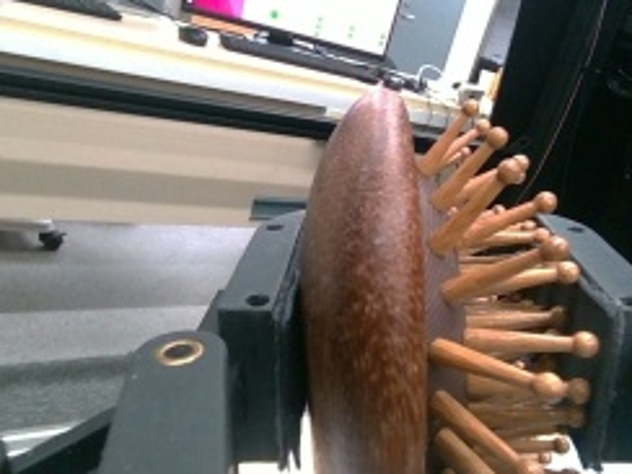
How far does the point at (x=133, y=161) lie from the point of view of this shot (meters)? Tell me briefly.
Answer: The camera is 1.29 metres from the point at (x=133, y=161).
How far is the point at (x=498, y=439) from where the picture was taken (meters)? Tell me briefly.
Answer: Maybe 0.08 metres.
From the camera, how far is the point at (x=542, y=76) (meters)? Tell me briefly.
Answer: 1.28 metres from the camera.
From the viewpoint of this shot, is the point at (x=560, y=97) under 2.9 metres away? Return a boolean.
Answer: True
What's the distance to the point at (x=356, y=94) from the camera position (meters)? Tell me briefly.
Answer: The depth is 1.39 metres.
